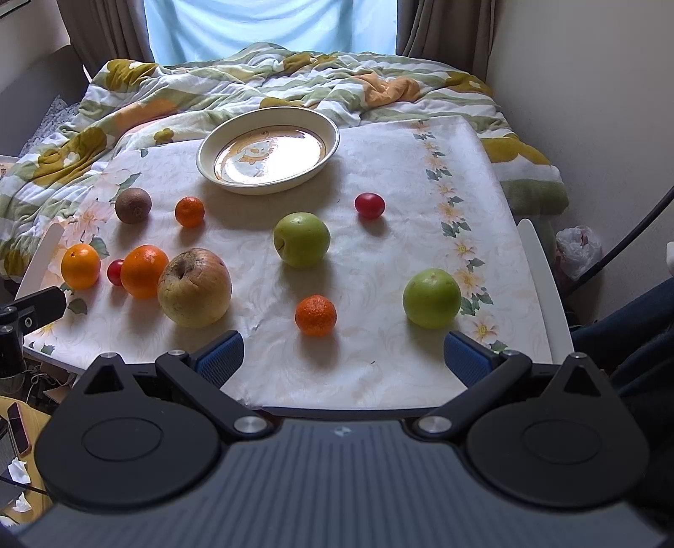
Looking at the tangerine, how wide is it?
A: 4 centimetres B: 2 centimetres C: 7 centimetres
A
Distance, the tabletop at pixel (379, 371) to the tangerine at pixel (316, 315)?
A: 5 centimetres B: 7 centimetres
B
